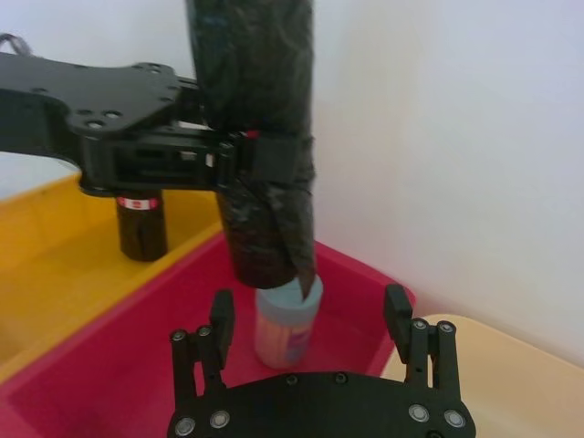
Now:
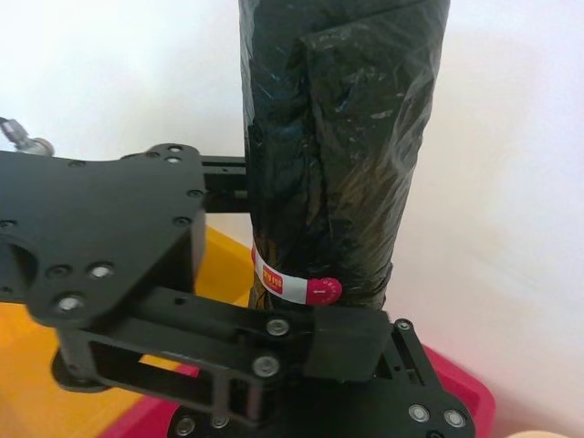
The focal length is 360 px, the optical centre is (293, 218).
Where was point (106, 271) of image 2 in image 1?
[116, 116]
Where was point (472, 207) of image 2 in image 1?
[394, 136]
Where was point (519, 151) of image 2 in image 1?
[425, 86]
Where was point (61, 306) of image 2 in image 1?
[90, 126]
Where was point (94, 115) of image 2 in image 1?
hidden
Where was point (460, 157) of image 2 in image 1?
[383, 94]
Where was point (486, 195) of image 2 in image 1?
[404, 125]
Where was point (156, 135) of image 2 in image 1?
hidden
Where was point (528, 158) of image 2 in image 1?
[431, 91]
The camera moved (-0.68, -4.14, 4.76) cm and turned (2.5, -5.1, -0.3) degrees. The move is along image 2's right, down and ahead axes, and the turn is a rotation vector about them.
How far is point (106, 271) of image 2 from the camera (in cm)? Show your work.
Match in image 1: (116, 116)
Lens distortion: small
Corrected for the turn = (116, 116) rotated by (-2.5, 5.1, 0.3) degrees = (156, 135)
Parallax in y = 135 - 271 = -136 px
Pixels from centre = 135 - 218 = -83 px
Depth = (focal length × move down - pixels from centre × move ahead) / parallax = (360 × (-4.14) - (-83) × 4.76) / (-136) = (-1490.4 - (-395.08)) / (-136) = -1095.32 / (-136) = 8.1 cm
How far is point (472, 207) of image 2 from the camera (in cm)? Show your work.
Match in image 1: (394, 136)
Lens distortion: small
Corrected for the turn = (394, 136) rotated by (-2.5, 5.1, 0.3) degrees = (429, 151)
Parallax in y = 151 - 207 = -56 px
Pixels from centre = 151 - 218 = -67 px
Depth = (focal length × move down - pixels from centre × move ahead) / parallax = (360 × (-4.14) - (-67) × 4.76) / (-56) = (-1490.4 - (-318.92)) / (-56) = -1171.48 / (-56) = 20.9 cm
